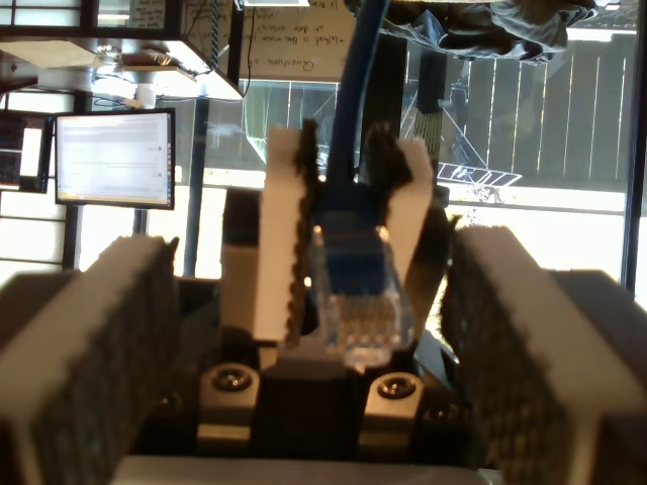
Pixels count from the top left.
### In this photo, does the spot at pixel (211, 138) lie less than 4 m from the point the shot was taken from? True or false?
true

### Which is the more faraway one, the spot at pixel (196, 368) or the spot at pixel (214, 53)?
the spot at pixel (214, 53)

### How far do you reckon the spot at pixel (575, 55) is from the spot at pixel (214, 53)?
1.51 m

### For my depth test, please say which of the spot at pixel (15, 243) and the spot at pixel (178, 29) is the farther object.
the spot at pixel (15, 243)

